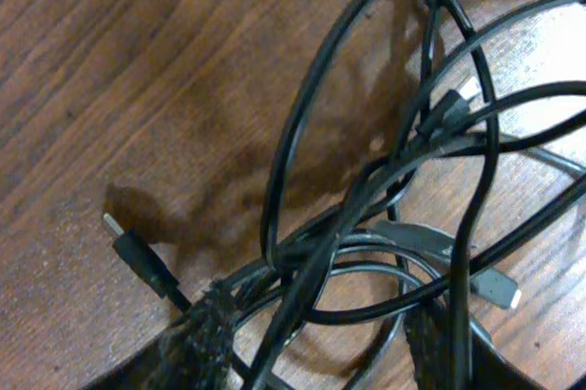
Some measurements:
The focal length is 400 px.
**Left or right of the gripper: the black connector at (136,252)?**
Left, as far as I can tell.

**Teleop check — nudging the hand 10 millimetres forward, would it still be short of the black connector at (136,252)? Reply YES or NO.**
YES.

